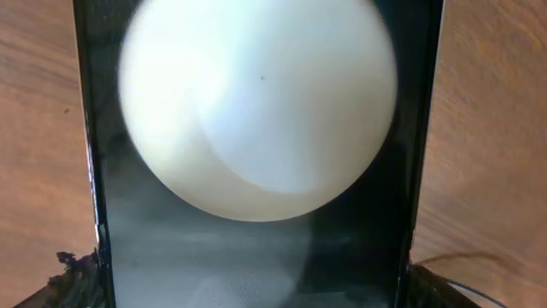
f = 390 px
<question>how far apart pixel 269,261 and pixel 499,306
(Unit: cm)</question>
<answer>43.7 cm.</answer>
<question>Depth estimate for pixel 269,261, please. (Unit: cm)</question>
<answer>8.6 cm.</answer>
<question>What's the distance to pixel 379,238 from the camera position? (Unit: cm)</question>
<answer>8.7 cm.</answer>
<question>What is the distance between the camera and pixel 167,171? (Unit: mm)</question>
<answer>81 mm.</answer>
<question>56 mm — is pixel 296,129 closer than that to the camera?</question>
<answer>No.</answer>
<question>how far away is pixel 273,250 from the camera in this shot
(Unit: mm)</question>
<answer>86 mm.</answer>
